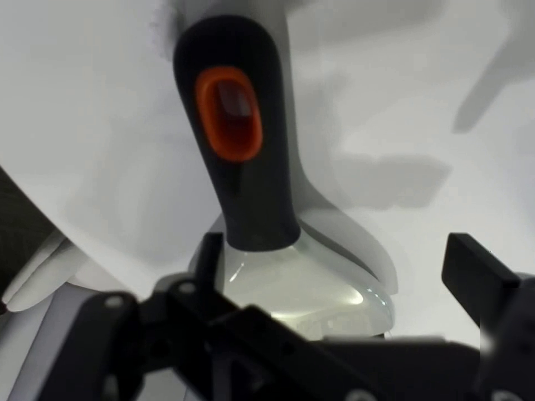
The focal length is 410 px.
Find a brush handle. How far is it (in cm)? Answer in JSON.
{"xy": [227, 52], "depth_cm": 13.0}
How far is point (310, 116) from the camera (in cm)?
18.0
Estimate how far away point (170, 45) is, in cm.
15.6
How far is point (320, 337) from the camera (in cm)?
27.2
